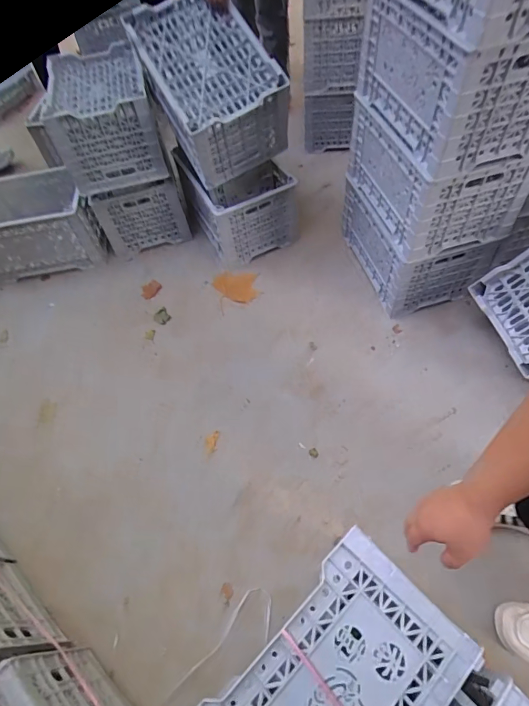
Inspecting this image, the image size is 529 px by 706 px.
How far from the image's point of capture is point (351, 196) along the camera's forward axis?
1277 millimetres

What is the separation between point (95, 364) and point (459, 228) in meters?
1.048

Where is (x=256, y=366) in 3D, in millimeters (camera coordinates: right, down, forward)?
(-22, 41, 1199)

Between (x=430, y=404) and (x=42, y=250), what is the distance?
1.306m

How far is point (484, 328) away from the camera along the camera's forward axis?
1176mm

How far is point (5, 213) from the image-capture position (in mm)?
1514

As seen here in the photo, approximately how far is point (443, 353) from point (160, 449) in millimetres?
819

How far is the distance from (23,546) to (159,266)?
0.908 m

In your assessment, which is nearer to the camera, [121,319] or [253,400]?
[253,400]

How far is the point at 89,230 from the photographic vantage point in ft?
4.573

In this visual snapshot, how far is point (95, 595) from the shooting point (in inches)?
35.16

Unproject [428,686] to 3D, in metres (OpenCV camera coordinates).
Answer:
(0.227, 0.461, 0.569)

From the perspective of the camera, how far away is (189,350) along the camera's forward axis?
49.28 inches

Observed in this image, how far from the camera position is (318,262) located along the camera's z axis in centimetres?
139.2

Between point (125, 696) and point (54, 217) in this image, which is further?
point (54, 217)

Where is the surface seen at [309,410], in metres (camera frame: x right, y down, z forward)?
(0.121, 0.152, 1.093)

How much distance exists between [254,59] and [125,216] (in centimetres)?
61.7

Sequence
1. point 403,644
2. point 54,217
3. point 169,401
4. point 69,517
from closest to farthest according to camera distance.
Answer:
1. point 403,644
2. point 69,517
3. point 169,401
4. point 54,217

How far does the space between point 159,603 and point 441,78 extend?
117.4 centimetres

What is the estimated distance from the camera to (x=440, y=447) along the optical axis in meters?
1.014

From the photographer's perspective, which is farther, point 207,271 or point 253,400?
point 207,271

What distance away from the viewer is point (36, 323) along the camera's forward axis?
1.299 metres

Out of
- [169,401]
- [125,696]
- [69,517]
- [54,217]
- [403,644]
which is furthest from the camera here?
[54,217]
